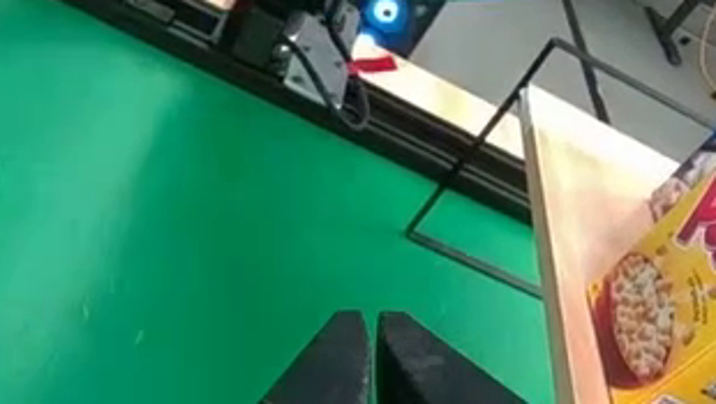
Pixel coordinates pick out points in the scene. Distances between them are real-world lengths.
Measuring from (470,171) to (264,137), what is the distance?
0.595 feet

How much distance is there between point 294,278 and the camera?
18.85 inches

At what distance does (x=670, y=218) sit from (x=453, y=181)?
1.101 feet

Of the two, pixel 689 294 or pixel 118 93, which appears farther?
pixel 118 93

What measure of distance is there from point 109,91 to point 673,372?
0.407 metres

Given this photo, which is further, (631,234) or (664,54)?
(664,54)

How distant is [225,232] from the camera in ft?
1.576

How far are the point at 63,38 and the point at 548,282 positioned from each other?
1.279 feet

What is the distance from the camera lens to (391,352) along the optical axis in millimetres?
90

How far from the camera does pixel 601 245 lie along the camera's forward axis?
0.383 meters

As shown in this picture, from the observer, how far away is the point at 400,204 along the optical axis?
1.956 ft

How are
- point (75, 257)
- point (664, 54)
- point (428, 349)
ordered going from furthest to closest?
1. point (664, 54)
2. point (75, 257)
3. point (428, 349)

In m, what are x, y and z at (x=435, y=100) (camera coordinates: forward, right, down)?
(0.722, 0.072, -0.095)

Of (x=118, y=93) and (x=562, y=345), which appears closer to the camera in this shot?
(x=562, y=345)

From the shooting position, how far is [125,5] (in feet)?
1.882

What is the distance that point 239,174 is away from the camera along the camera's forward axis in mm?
527

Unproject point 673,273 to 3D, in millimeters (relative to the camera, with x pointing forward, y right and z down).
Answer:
(292, 119, 27)

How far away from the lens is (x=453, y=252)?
22.86 inches

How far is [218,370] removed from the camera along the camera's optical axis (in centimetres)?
40.0

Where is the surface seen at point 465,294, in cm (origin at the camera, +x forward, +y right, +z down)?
(55.2, 7.7, 6.7)

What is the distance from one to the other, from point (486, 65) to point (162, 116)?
2648 mm

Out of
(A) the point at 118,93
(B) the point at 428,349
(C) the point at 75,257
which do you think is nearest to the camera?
(B) the point at 428,349

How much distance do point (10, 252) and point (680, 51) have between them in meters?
4.516
